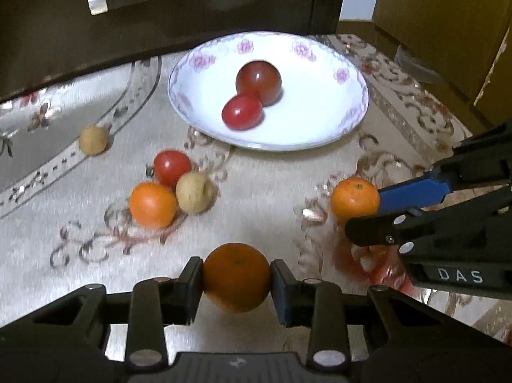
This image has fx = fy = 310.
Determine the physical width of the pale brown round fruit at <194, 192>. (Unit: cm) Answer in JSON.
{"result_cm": 2.9}
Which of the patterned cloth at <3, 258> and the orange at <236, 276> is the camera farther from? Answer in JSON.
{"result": "patterned cloth"}
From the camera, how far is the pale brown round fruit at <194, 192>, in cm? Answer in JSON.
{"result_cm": 21.0}
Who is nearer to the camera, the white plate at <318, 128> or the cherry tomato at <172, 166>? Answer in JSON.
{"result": "cherry tomato"}
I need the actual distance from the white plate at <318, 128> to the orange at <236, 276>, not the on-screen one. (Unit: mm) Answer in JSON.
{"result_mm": 175}
